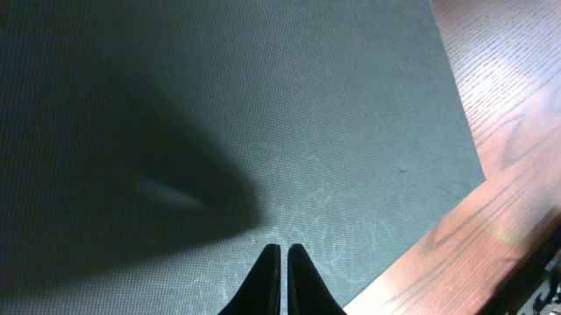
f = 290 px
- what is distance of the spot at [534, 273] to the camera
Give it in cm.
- About 37.5 cm.
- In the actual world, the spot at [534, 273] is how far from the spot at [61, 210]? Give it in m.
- About 0.514 m.
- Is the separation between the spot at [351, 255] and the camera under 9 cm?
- No.
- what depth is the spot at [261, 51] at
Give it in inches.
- About 3.6 in.
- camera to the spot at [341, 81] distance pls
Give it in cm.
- About 10.4 cm.
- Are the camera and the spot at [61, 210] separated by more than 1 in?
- Yes.
